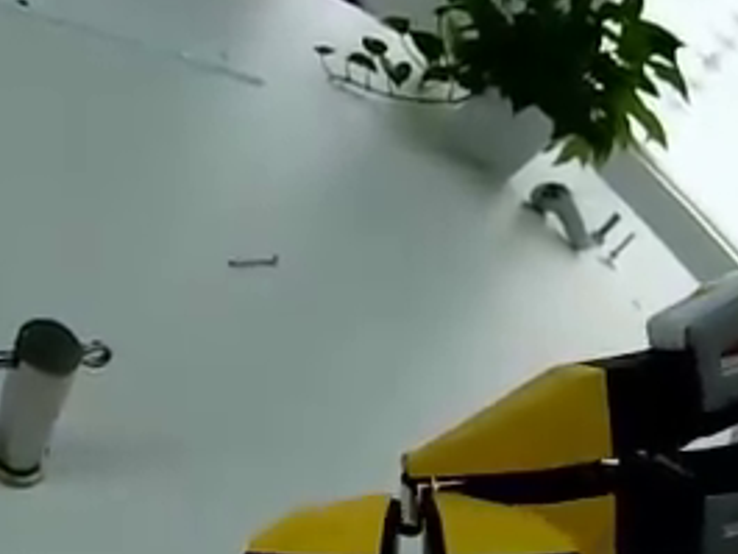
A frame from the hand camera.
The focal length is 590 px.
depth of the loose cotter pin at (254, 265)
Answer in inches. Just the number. 13.5
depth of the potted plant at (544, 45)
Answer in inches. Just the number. 29.4
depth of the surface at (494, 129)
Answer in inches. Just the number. 32.1
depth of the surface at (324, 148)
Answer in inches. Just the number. 21.0
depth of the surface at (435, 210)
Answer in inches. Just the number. 23.7
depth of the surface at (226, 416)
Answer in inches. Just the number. 9.8
